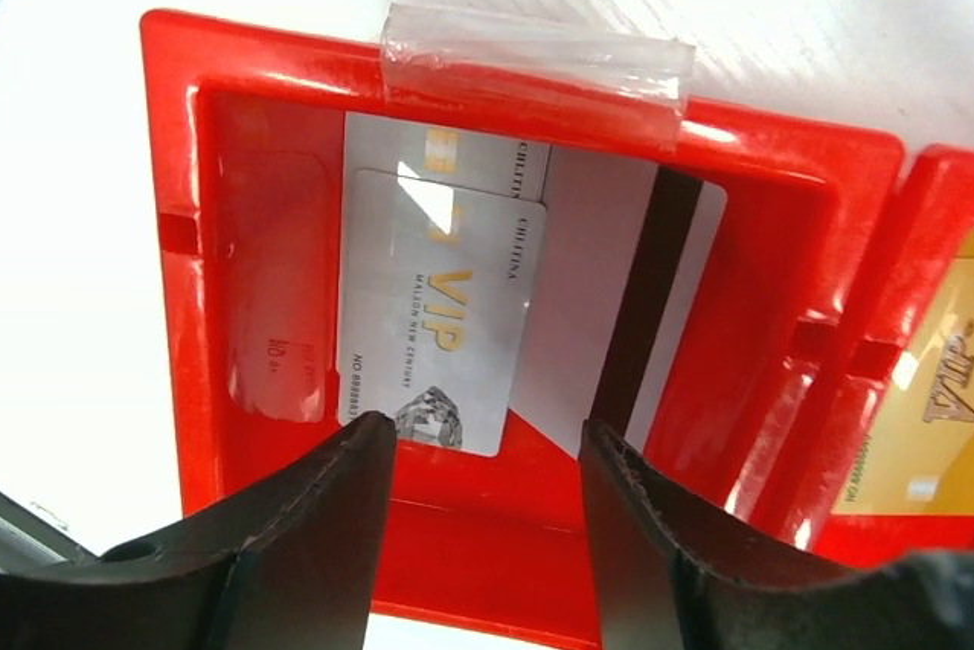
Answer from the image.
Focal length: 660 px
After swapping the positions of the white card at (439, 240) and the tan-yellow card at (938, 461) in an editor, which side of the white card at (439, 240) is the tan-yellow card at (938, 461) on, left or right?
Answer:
left
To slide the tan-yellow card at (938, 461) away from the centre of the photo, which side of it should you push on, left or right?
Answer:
left
